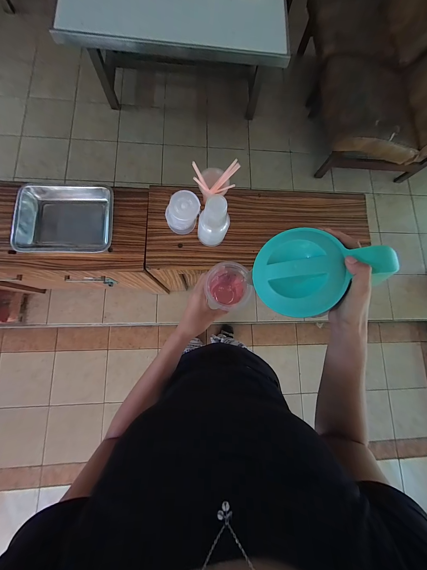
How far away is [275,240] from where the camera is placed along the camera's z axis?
0.30 metres

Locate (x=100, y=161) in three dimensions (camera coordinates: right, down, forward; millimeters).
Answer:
(-729, -806, 1361)

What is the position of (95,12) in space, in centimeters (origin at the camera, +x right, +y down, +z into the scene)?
(-60.8, -141.3, 107.0)

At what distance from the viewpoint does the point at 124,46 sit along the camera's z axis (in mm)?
1221

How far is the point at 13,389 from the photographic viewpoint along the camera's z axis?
1171mm

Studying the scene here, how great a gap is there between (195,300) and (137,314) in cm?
93.9

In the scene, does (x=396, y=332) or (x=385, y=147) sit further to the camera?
(x=396, y=332)

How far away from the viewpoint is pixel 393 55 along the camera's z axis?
4.237 feet

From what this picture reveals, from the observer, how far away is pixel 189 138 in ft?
4.67

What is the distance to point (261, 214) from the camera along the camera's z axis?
2.428ft

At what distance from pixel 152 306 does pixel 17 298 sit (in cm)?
68.0

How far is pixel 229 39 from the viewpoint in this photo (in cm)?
124.7

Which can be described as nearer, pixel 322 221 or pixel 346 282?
pixel 346 282

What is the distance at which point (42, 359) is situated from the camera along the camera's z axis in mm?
1213

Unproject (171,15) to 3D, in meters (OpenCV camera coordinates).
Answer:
(-0.239, -1.566, 1.190)

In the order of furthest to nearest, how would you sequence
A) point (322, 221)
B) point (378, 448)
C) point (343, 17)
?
point (378, 448)
point (343, 17)
point (322, 221)

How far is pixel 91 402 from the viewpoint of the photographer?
123.1 cm

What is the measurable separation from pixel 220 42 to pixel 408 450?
9.179 ft

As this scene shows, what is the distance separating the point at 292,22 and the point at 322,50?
0.55m

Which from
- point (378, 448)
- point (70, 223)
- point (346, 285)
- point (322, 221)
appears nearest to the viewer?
point (346, 285)

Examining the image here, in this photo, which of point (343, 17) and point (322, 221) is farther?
point (343, 17)

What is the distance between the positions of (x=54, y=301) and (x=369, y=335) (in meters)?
1.99

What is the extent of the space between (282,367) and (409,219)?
1.33 m
